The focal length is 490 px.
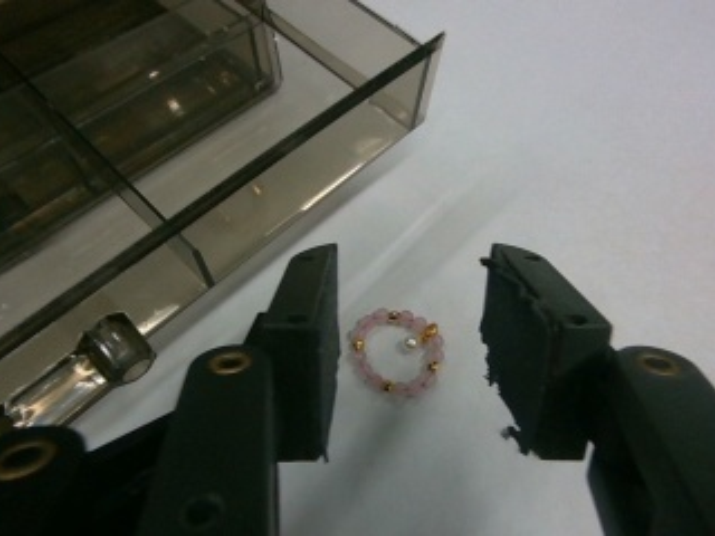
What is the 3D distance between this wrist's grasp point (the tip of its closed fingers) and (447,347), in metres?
0.036

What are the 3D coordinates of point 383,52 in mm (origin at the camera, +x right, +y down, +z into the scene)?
(7, -56, 127)

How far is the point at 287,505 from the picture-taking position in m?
0.121

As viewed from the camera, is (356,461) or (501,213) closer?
(356,461)

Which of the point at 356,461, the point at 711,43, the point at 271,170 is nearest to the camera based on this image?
the point at 271,170

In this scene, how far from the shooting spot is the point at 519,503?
0.397 feet

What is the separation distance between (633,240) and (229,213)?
13.4 centimetres

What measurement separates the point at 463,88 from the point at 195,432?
0.587 ft

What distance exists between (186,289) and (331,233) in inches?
2.49

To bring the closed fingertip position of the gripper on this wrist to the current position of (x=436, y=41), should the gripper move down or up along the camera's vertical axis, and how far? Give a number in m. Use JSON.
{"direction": "up", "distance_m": 0.063}

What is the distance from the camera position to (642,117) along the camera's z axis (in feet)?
0.622

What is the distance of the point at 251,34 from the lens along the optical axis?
0.168 metres

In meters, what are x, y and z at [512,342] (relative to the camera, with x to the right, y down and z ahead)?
(0.027, 0.013, 0.085)

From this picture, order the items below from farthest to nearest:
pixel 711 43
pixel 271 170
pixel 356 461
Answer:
pixel 711 43 > pixel 356 461 > pixel 271 170

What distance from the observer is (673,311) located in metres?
0.148

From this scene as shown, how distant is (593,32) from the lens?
0.217m

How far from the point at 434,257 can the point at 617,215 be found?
0.068 metres

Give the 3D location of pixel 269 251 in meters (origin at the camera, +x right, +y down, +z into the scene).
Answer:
(-0.029, -0.005, 0.159)

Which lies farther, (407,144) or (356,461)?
(407,144)

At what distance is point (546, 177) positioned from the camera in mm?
174

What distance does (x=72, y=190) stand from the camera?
157 millimetres

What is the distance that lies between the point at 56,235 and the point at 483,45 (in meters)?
0.185

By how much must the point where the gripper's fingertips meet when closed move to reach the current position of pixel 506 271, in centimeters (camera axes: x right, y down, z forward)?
(1.5, -0.7, -2.5)

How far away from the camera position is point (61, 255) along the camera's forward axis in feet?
0.523

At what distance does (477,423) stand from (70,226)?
0.475ft

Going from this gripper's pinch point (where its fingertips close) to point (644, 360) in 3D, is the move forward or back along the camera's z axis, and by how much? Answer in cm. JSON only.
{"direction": "back", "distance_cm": 4.6}

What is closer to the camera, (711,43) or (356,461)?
(356,461)
